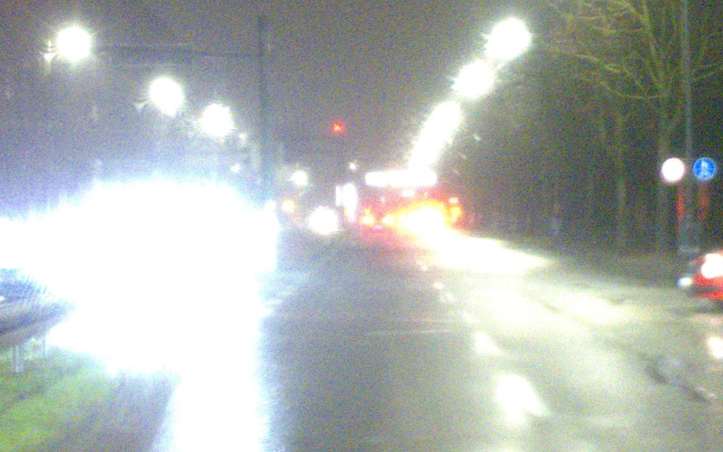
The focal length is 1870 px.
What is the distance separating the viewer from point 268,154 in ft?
149

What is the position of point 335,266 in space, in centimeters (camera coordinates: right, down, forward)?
(-57, 90, 4233)

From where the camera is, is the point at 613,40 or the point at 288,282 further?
the point at 613,40

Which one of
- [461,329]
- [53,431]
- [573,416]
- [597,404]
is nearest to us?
[53,431]

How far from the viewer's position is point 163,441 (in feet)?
42.2

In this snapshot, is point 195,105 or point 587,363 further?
point 195,105

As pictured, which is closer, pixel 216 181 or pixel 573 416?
pixel 573 416

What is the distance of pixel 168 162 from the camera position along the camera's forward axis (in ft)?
138

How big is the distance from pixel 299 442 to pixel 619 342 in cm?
984

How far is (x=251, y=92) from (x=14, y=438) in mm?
31251

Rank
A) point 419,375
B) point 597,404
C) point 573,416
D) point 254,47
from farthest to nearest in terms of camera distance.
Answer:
point 254,47 > point 419,375 > point 597,404 > point 573,416

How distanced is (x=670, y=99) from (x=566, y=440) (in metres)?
40.9

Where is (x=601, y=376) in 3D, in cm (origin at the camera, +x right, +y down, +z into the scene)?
(233, 144, 1802)

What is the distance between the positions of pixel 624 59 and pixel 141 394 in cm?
4378

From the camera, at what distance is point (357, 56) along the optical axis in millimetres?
42205

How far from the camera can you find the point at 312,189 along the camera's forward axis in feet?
139

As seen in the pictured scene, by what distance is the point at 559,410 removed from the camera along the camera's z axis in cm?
1475

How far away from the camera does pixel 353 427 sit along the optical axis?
13.5 metres

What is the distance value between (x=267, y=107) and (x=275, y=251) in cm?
326

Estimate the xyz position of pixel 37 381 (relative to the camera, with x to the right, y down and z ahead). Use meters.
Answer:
(-2.49, 1.19, 14.44)

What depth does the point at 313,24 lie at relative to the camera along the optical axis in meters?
42.1

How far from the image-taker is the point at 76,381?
1456 centimetres

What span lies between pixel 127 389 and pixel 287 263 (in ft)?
90.2
